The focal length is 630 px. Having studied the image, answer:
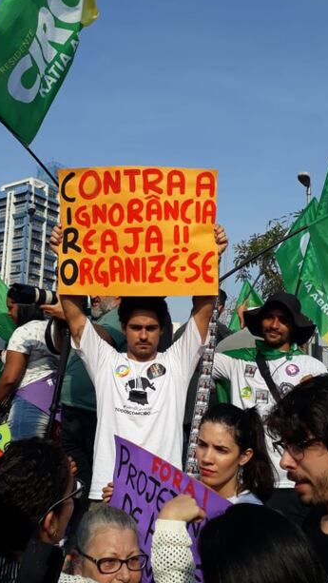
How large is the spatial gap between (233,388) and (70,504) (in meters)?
2.17

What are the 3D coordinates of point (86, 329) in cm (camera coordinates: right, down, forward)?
(-46, 23, 372)

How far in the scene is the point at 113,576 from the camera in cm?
233

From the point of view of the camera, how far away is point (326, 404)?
6.81 feet

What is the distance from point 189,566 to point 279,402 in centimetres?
68

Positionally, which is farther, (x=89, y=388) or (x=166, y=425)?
(x=89, y=388)

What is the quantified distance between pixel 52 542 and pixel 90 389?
2.47 metres

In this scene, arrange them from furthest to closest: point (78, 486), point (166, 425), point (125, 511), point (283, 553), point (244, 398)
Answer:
point (244, 398), point (166, 425), point (125, 511), point (78, 486), point (283, 553)

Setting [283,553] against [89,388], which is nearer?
[283,553]

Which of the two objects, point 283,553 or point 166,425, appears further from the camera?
point 166,425

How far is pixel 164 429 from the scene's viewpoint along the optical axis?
137 inches

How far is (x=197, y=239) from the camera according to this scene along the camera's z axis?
388 centimetres

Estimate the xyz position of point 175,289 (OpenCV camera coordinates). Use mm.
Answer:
(68, -11, 3784)

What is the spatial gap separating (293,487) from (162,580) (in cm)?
204

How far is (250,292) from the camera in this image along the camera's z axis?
374 inches

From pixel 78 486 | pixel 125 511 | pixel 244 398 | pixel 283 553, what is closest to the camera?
pixel 283 553

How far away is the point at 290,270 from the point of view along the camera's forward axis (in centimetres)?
819

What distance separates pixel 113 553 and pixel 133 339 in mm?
1505

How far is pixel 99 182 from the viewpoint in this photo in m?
3.95

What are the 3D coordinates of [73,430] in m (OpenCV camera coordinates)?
(-0.64, 0.98, 4.43)

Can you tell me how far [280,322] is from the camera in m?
4.43

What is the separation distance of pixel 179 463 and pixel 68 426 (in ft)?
3.95

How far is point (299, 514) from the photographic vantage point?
3608mm
